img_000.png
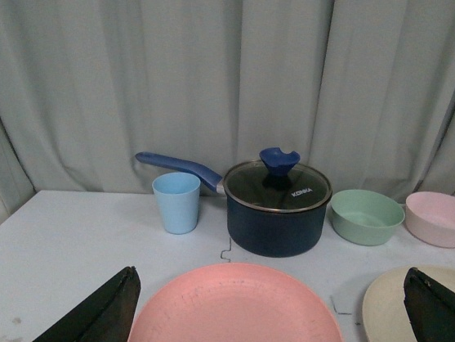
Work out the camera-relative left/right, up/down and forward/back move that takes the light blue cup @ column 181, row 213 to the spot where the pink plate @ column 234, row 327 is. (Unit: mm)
Right 84 millimeters, then down 132 millimeters, then back 133 millimeters.

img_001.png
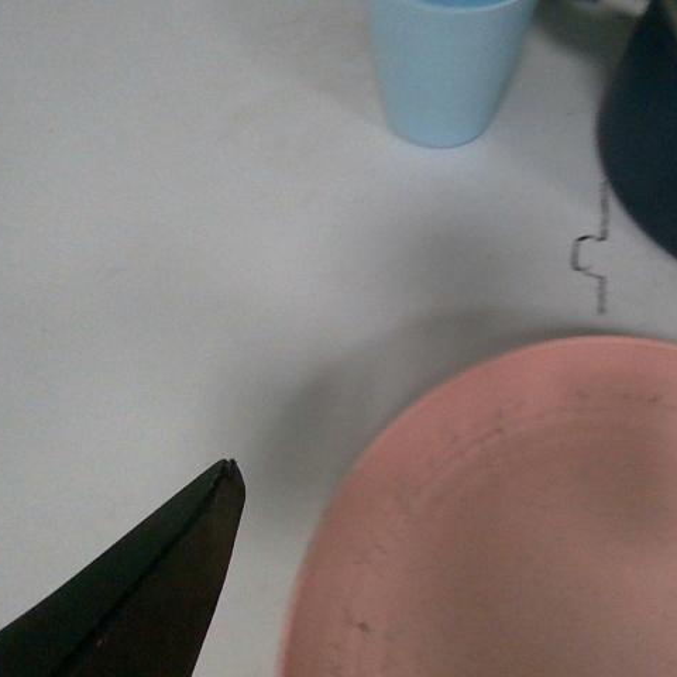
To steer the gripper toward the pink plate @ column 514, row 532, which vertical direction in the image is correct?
Down.

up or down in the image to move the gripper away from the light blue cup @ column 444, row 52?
Down.

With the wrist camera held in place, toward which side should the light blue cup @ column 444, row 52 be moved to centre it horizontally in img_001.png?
Left.

